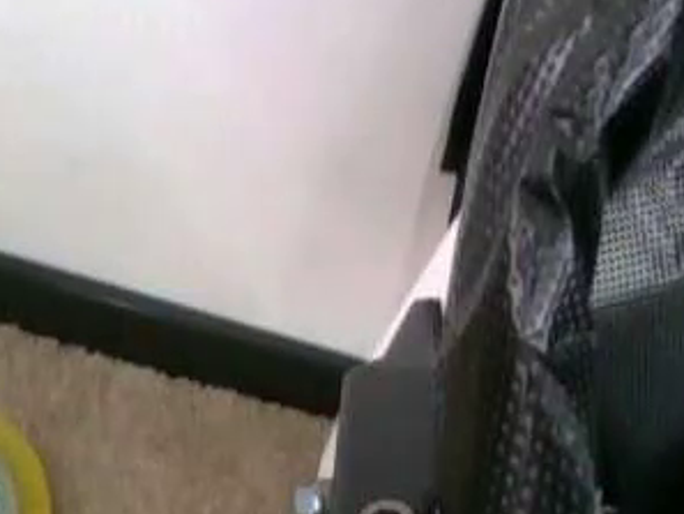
**Question:** Camera distance of the point at (415, 254)?
**Answer:** 50.4cm

**Question:** For this image, determine the depth of the point at (517, 392).
**Answer:** 8.7cm

**Question:** Can you tell if the point at (196, 210) is closer to the camera than the point at (542, 397)? Reply YES or NO.
**Answer:** NO

**Question:** In three-dimensional space, how far apart are the point at (415, 254) and the point at (517, 392)?
**Answer:** 41.8cm

**Question:** Given the point at (65, 44) and the point at (236, 466), return the one closer to the camera.
**Answer:** The point at (65, 44)

